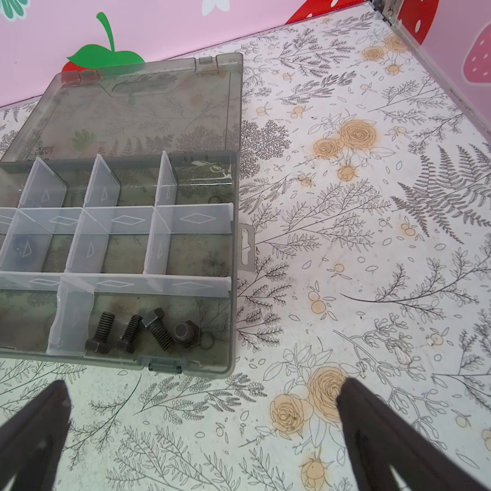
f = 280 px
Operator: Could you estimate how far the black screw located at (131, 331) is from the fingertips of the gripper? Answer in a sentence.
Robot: The fingertips are 17.9 centimetres from the black screw located at (131, 331).
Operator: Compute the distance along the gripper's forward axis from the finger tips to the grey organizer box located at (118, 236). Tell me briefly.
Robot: 22.5 centimetres ahead.
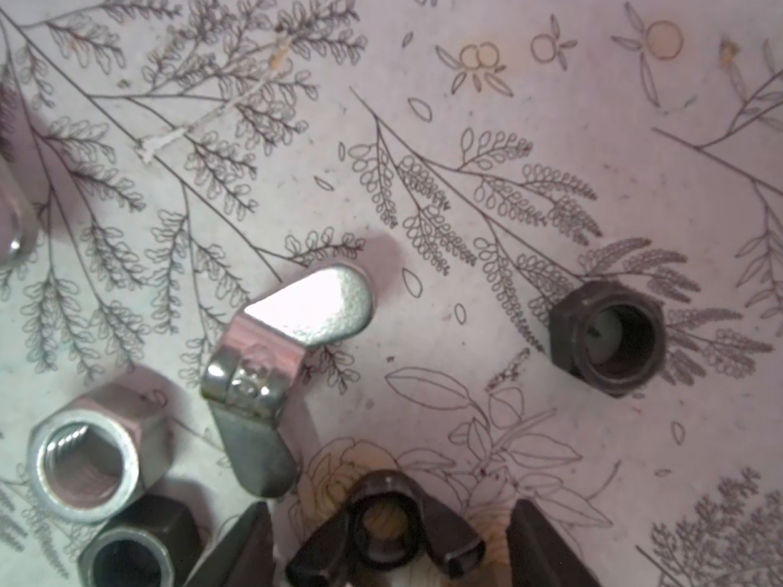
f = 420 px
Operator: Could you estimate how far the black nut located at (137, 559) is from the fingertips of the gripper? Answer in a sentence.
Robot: The fingertips are 5.6 centimetres from the black nut located at (137, 559).
